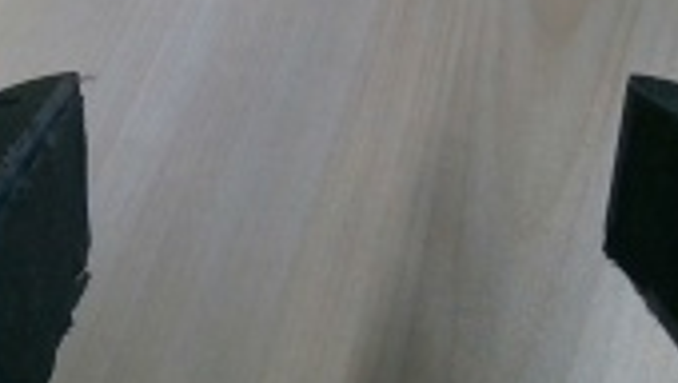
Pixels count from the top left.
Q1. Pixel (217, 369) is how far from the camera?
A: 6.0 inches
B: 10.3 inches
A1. A

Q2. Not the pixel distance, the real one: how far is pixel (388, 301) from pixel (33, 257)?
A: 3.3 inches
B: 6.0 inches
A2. A

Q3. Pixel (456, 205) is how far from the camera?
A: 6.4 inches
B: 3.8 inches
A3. A

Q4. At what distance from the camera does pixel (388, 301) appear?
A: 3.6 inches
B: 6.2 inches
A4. B

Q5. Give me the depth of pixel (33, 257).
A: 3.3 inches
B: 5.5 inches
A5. A

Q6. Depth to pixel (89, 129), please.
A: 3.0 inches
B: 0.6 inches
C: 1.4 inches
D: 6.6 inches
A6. D

